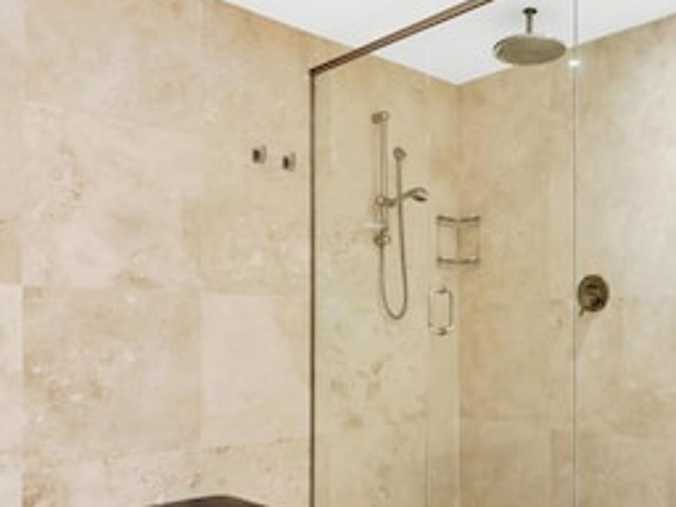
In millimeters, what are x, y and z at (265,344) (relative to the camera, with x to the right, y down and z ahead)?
(-308, 434, 3402)

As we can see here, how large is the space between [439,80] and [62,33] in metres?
1.56

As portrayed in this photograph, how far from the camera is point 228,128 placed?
3.41 meters

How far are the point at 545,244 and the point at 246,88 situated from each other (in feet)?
4.99

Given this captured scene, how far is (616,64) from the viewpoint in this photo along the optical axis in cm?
297

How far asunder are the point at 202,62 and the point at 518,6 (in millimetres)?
1358

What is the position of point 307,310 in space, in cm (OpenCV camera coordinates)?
(-12, 29, 357)

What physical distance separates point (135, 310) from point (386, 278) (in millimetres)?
1122

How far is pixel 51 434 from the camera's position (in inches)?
111

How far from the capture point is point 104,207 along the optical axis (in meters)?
3.04

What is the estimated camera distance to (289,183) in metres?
3.58

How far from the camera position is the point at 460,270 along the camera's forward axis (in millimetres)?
3496

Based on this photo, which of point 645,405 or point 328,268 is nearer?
point 645,405

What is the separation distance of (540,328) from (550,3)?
1.40 meters

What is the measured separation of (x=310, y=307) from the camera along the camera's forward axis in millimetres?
3586

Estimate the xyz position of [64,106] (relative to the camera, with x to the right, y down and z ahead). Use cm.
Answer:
(-97, -51, 301)

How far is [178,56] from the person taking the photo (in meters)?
3.30

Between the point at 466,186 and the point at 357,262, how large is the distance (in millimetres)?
653

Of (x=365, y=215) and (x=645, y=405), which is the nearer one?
(x=645, y=405)

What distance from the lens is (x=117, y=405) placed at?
2980 mm
